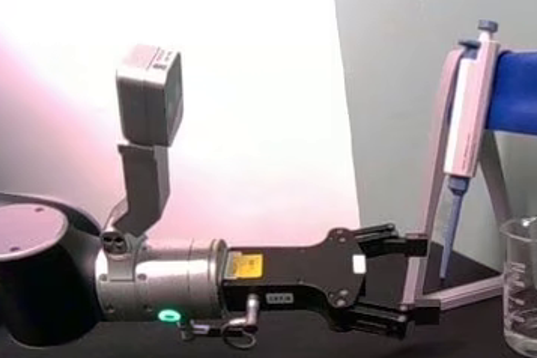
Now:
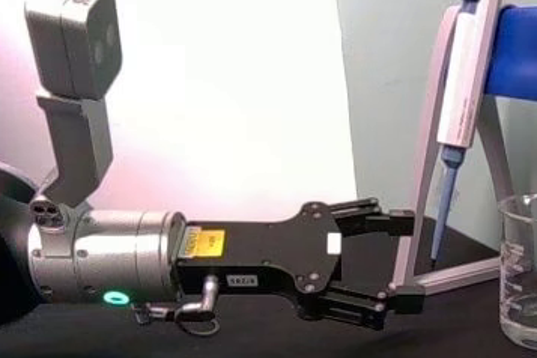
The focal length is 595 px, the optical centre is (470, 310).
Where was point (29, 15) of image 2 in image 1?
[120, 80]
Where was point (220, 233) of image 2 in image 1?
[258, 257]
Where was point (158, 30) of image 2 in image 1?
hidden
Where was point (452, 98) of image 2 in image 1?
[456, 133]
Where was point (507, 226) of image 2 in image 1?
[509, 246]
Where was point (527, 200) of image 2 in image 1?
[525, 223]
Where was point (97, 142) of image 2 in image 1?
[161, 181]
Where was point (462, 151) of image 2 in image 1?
[467, 180]
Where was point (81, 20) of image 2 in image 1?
[161, 82]
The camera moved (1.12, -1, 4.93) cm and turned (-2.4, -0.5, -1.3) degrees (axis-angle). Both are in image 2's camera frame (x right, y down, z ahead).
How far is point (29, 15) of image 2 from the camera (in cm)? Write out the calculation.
In image 1: (120, 80)
Lens distortion: small
Without the rotation = (120, 80) rotated by (2.4, 0.5, 1.3) degrees = (127, 44)
Disparity in x = 127 − 29 = 98 px
Pixels from centre = 127 − 470 = -343 px
Depth = (focal length × move right − pixels from centre × move ahead) ÷ disparity = (595 × 1.12 − (-343) × 4.93) ÷ 98 = (666.4 − (-1690.99)) ÷ 98 = 2357.39 ÷ 98 = 24.1 cm
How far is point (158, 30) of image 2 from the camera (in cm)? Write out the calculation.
In image 1: hidden, so can't triangulate
Estimated depth ≈ 88.5 cm
